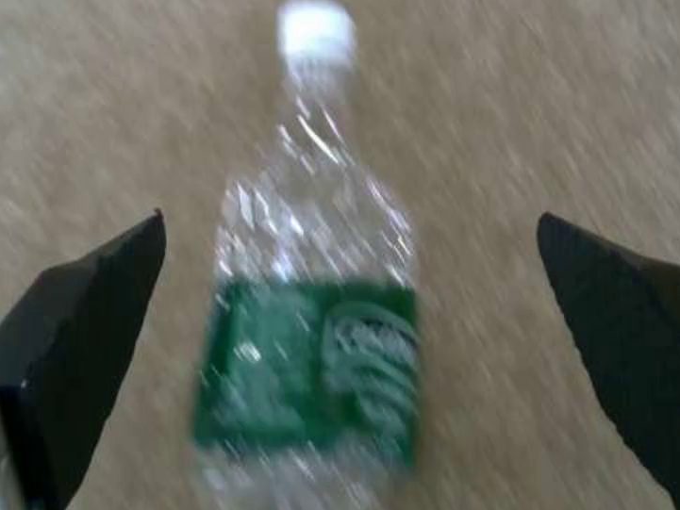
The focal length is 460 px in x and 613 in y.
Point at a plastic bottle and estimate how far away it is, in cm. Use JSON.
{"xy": [306, 408], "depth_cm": 16.6}
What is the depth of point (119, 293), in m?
0.10
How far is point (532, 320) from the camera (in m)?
0.18
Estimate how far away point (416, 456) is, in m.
0.17
